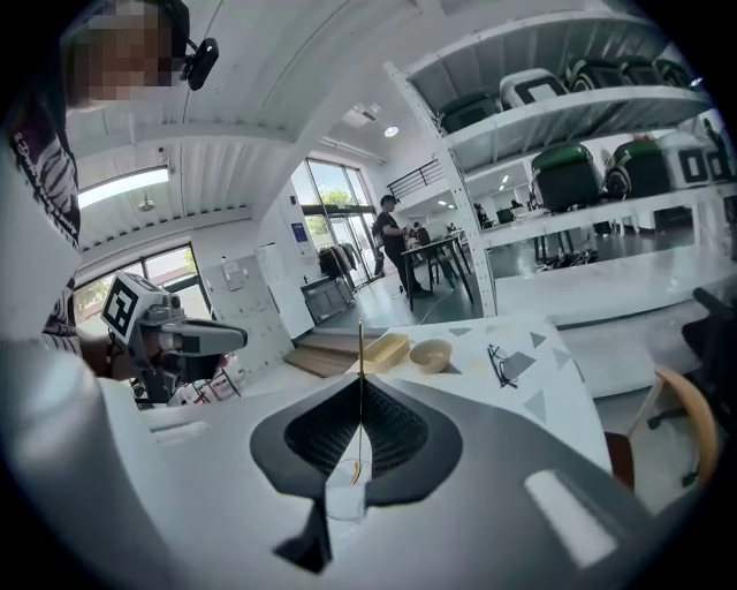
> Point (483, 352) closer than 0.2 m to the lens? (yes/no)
no
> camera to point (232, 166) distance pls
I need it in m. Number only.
1.61
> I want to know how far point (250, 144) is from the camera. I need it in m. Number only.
1.42
